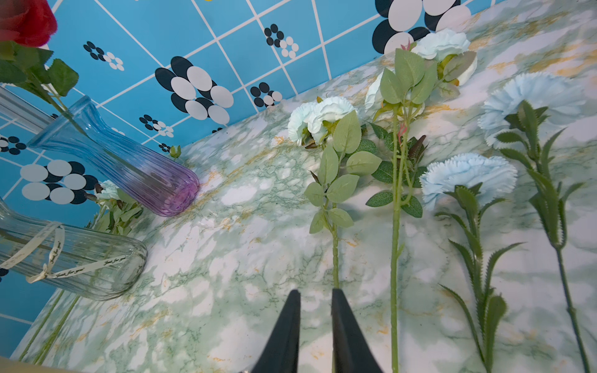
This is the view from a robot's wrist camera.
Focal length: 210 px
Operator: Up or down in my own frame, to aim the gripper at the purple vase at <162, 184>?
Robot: It's down in the gripper's frame.
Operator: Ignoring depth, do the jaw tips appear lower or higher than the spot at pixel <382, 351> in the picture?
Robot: The jaw tips are higher in the picture.
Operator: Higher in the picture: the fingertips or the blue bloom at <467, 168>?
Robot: In the picture, the blue bloom at <467, 168> appears higher than the fingertips.
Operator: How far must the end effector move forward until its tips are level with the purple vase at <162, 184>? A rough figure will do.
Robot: About 30 centimetres along the axis.
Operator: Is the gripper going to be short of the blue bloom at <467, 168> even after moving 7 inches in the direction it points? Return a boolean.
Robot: false
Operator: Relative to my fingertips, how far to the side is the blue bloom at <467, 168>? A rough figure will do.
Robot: Something like 13 centimetres to the right.
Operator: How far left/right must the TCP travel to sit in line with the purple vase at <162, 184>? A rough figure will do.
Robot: 29 centimetres to the left, roughly.
